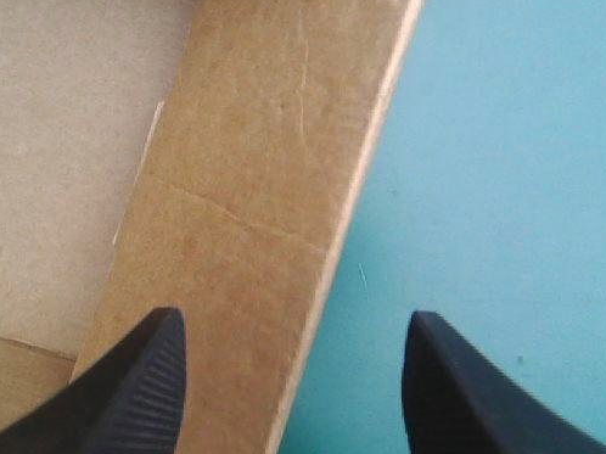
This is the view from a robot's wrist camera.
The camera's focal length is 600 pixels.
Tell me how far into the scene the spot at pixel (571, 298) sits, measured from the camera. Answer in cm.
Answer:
25.7 centimeters.
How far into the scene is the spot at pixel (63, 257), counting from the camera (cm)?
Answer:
25.8 centimeters.
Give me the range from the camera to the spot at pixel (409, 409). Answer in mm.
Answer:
118 millimeters.
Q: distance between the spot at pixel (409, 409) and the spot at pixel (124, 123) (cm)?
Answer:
18.3 centimeters.
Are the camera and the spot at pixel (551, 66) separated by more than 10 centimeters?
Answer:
Yes.
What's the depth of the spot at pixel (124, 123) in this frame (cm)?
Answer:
25.2 centimeters.
